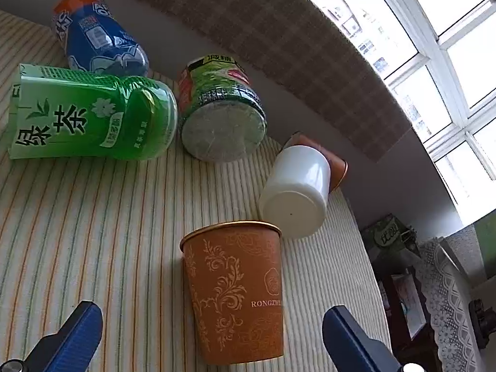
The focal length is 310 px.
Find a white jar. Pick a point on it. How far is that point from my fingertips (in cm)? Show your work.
Where the fingertips would meet: pixel (207, 306), depth: about 13.1 cm
White jar: pixel (294, 196), depth: about 28.9 cm
Ahead = object depth - fingertip depth = 28.9 - 13.1 = 15.8 cm
Right of the fingertips: about 8.5 cm
Down from the fingertips: about -6.4 cm
Distance = sqrt(ahead^2 + right^2 + down^2) = sqrt(15.8^2 + 8.5^2 + (-6.4)^2) = 19.0 cm
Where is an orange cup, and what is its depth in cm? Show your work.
Location: (231, 261)
Edge pixels: (228, 223), (247, 361)
Size in the image = sqrt((247 - 228)^2 + (361 - 223)^2) = 139 px
Actual size: about 8.6 cm
Depth = focal length * actual size / size in the image = 310 * 8.6 / 139 = 19.2 cm
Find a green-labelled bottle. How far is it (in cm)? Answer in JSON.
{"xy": [61, 112], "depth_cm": 16.0}
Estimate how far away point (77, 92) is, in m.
0.16
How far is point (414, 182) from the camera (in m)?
0.67
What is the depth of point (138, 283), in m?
0.20
